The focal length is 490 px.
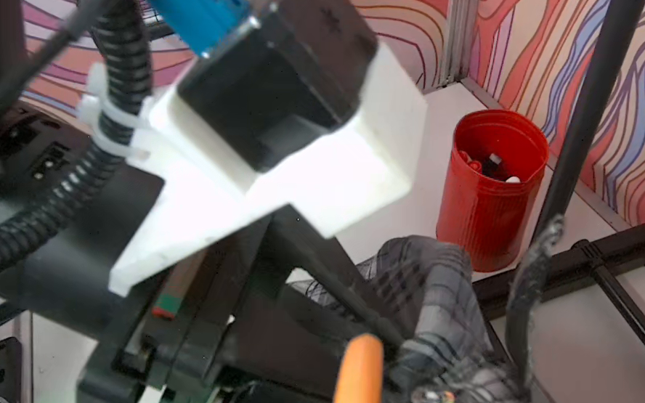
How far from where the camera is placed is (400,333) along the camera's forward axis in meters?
0.19

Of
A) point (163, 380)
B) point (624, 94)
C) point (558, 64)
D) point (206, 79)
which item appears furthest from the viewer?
point (558, 64)

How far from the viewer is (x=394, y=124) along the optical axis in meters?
0.11

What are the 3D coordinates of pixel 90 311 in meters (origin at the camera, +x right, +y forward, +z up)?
(-0.077, 0.167, -0.034)

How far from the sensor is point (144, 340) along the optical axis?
0.471 feet

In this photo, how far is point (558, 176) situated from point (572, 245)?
0.17 meters

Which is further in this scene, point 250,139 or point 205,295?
point 205,295

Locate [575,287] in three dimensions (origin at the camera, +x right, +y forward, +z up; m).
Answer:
(0.300, 0.570, -0.095)

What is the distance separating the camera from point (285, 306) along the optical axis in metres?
0.17

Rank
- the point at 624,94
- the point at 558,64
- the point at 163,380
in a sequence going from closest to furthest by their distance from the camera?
the point at 163,380, the point at 624,94, the point at 558,64

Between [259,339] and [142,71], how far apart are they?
0.09m

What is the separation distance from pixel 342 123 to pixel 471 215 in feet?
1.55

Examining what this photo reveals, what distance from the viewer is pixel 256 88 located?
9.9cm

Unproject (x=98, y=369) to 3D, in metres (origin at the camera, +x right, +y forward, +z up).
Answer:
(-0.063, 0.143, -0.044)

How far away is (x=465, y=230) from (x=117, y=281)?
0.47 m

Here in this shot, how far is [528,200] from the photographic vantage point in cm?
52.1

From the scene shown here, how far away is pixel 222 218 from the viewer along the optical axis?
128 millimetres

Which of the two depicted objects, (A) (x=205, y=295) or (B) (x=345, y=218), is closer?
(B) (x=345, y=218)

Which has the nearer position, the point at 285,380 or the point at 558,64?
the point at 285,380

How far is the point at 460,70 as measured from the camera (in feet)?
2.84

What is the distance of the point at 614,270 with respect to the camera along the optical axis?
0.58m

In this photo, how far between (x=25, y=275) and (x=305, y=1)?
0.13 metres
